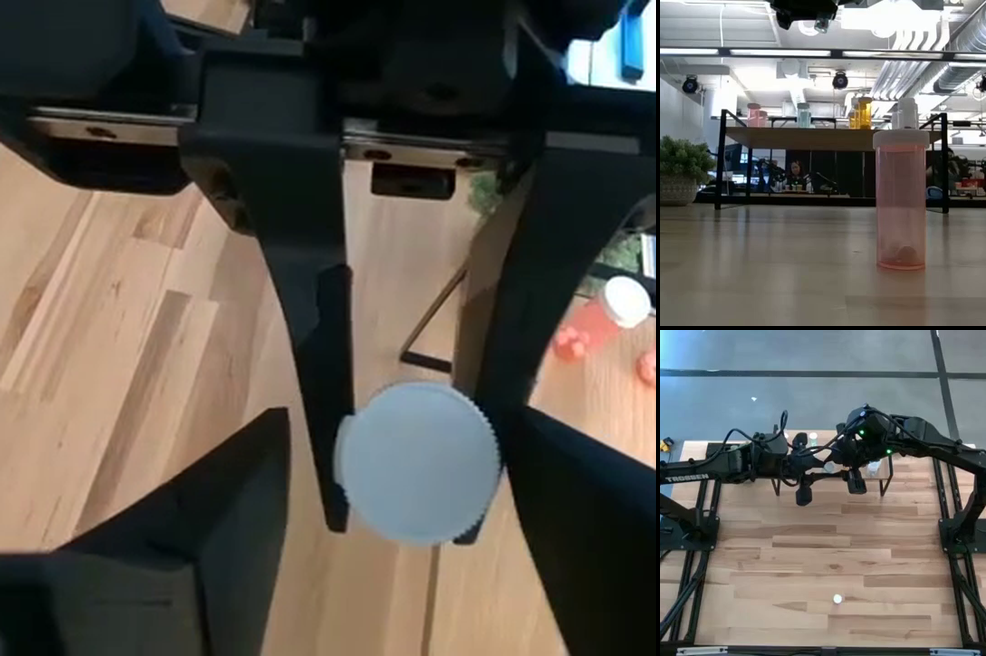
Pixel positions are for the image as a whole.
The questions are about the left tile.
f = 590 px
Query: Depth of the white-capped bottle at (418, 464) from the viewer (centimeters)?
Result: The white-capped bottle at (418, 464) sits about 10.4 cm away.
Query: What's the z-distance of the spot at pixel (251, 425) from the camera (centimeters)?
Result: That's 9.7 cm.
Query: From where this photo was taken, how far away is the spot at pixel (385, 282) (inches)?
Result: Somewhere near 21.0 in.
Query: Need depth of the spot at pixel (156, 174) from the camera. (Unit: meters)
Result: The camera is 0.159 m from the spot at pixel (156, 174).
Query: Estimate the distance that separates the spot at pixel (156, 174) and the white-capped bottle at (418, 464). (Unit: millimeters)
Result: They're about 105 mm apart.
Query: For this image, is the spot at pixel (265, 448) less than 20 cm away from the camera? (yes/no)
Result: Yes
